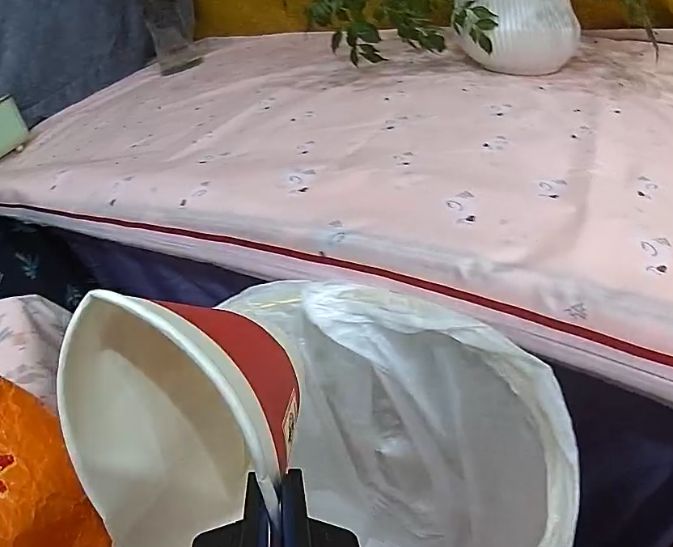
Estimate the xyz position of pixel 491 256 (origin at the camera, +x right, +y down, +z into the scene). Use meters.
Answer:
(0.085, -0.011, 0.267)

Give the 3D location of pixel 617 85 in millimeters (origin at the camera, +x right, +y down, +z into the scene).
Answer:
(335, -237, 501)

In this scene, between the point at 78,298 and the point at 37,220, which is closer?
the point at 37,220

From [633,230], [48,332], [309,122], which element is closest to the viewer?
[633,230]

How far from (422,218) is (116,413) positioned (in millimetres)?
226

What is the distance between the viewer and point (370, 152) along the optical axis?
416 millimetres

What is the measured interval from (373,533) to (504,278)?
27.3 cm

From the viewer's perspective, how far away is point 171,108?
0.720 m

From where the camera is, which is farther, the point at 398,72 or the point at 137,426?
the point at 398,72

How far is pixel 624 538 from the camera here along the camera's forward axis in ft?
1.490

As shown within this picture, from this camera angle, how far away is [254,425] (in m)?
0.100

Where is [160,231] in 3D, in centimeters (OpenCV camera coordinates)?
(-14.3, -3.7, 39.6)

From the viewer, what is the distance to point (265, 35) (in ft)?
3.573

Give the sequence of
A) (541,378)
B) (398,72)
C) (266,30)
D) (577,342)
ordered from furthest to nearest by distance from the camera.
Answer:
(266,30), (398,72), (577,342), (541,378)

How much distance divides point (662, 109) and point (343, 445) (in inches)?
18.66

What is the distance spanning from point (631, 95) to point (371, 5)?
1.027 ft

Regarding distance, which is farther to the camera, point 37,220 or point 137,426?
point 37,220

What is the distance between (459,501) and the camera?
0.989 feet

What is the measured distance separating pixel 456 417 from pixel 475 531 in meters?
0.086

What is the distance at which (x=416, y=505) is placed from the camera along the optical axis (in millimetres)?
360

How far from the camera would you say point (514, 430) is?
0.228 m

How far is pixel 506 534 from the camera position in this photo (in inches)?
9.46

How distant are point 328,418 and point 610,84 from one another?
49.9cm
